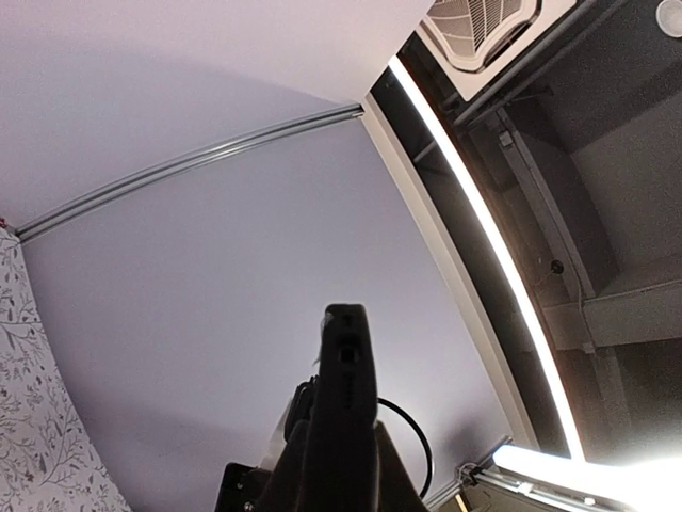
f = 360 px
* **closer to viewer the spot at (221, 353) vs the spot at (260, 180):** spot at (221, 353)
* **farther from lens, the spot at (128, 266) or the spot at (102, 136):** spot at (128, 266)
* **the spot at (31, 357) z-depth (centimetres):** 46.9
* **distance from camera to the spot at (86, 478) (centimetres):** 44.7
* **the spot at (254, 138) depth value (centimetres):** 85.4
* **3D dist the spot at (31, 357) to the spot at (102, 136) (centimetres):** 42.2
